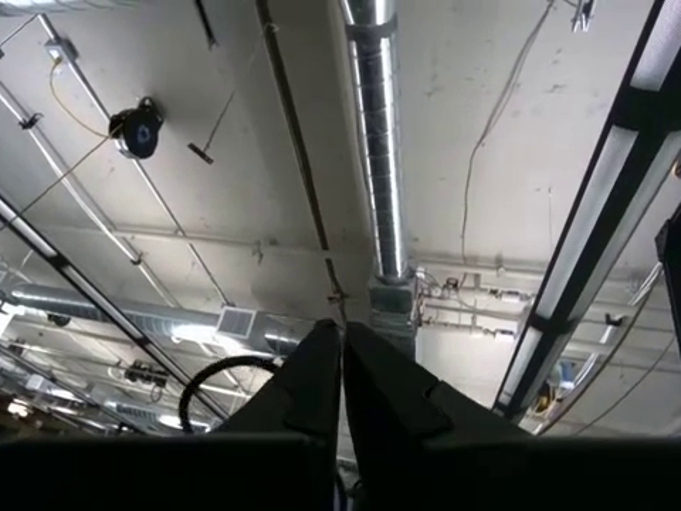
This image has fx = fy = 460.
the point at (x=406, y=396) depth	7.0 cm.
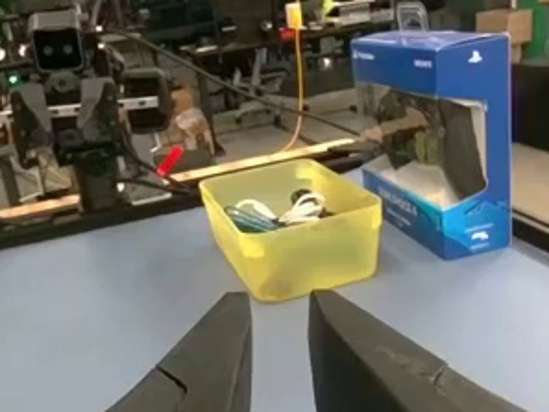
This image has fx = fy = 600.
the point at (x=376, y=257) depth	50.2 cm.
